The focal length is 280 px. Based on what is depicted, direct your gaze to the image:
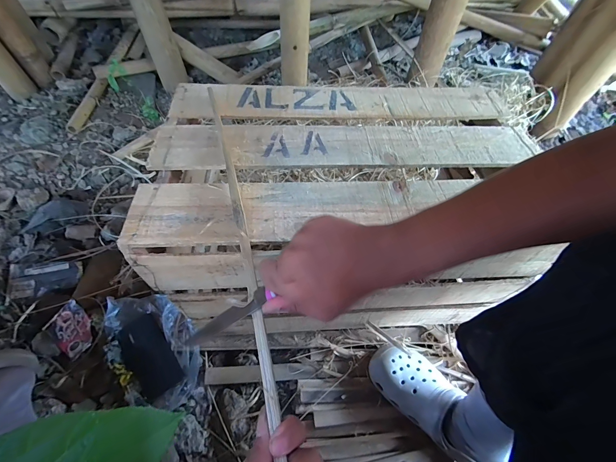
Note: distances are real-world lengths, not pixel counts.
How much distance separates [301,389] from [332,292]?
1.357ft

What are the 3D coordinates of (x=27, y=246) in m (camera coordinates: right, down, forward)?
(-0.692, 0.039, 0.703)

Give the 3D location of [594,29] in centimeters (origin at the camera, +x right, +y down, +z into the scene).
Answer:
(87.0, -61.2, 86.5)

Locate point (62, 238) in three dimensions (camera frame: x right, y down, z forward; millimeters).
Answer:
(-624, 18, 724)

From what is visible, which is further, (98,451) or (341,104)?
(341,104)

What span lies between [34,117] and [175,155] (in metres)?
0.87

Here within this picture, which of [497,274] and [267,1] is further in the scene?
[267,1]

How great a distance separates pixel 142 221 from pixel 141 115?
0.84 meters

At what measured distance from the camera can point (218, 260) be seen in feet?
1.15

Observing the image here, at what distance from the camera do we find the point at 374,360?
57.4cm

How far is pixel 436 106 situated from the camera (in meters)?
0.51

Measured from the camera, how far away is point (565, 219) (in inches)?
9.49

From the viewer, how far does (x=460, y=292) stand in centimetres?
48.9

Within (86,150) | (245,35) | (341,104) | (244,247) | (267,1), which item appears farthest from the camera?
(245,35)

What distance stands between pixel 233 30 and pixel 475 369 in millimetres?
1579

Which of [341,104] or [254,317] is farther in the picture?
[341,104]

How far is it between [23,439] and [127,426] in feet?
0.25

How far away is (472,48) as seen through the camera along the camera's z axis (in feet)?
4.58

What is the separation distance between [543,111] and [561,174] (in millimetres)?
936

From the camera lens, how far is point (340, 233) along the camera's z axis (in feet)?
0.83

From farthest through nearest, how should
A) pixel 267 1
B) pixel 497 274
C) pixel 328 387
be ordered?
pixel 267 1 → pixel 328 387 → pixel 497 274

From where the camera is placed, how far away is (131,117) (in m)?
0.98

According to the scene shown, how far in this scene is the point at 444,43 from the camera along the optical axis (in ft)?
2.86
